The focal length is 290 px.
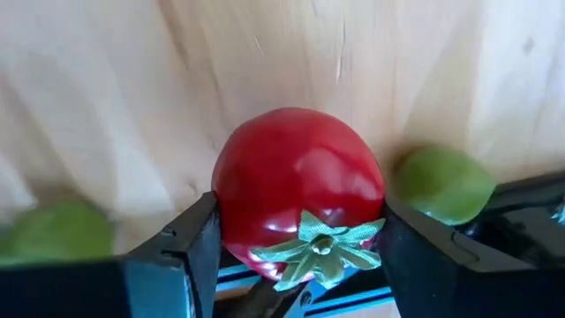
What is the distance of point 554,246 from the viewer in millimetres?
152

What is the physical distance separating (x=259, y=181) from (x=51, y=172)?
0.462ft

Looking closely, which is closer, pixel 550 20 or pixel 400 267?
pixel 400 267

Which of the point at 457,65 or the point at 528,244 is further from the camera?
the point at 528,244

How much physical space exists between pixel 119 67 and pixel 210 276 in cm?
11.7

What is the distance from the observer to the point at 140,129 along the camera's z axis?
0.15m

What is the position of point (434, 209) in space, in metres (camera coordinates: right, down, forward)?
(0.079, 0.026, 0.147)

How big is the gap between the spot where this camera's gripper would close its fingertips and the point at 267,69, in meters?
0.07

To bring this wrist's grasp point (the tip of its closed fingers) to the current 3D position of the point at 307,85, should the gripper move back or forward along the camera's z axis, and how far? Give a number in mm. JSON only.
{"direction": "forward", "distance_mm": 34}

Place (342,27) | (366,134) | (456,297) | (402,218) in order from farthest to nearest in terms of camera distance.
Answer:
(366,134) → (342,27) → (402,218) → (456,297)

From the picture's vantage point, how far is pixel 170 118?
0.15 m

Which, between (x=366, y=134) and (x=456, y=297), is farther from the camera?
(x=366, y=134)

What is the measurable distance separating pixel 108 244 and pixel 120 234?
0.061 feet

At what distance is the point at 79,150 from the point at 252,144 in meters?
0.12

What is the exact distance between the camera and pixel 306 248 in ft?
0.29

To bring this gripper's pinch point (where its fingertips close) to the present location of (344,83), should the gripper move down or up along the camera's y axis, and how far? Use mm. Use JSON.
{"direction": "up", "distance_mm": 57}

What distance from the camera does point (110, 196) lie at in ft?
0.54

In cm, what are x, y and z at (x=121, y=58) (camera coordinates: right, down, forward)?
(-7.5, -4.7, 13.2)

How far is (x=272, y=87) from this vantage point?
142mm

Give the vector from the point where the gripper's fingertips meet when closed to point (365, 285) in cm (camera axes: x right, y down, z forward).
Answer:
(4.7, 7.0, 8.9)

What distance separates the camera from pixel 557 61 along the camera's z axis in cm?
14.4

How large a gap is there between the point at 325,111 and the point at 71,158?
5.48 inches

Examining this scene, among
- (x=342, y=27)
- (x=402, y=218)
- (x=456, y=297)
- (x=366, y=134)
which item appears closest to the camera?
(x=456, y=297)

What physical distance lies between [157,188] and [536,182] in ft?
0.76

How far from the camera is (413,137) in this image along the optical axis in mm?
159

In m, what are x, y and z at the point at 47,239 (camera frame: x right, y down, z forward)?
(-0.112, 0.039, 0.135)

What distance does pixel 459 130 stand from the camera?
159 mm
